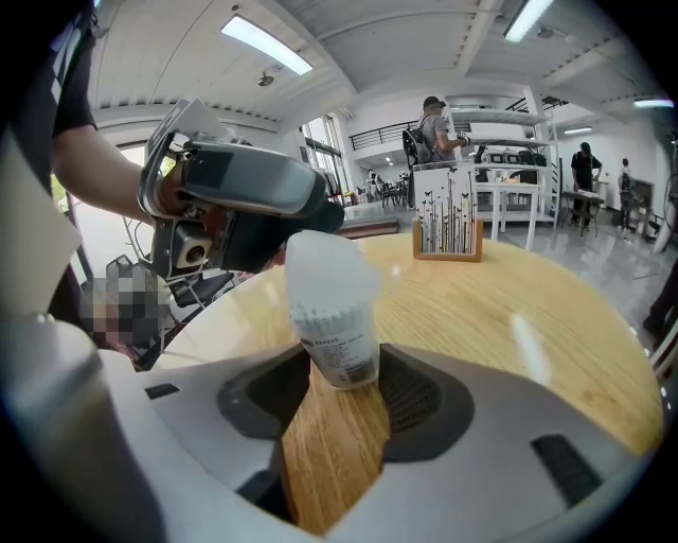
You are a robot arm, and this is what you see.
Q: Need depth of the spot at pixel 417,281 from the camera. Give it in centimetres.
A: About 19.1 cm.
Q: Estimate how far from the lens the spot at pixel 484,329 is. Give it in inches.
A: About 4.1 in.
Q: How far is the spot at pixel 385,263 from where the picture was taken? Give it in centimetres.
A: About 26.4 cm.
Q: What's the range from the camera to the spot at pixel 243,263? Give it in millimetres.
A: About 131 mm.
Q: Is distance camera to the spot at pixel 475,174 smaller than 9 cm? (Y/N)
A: N.
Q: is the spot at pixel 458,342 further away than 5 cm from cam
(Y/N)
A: Y.
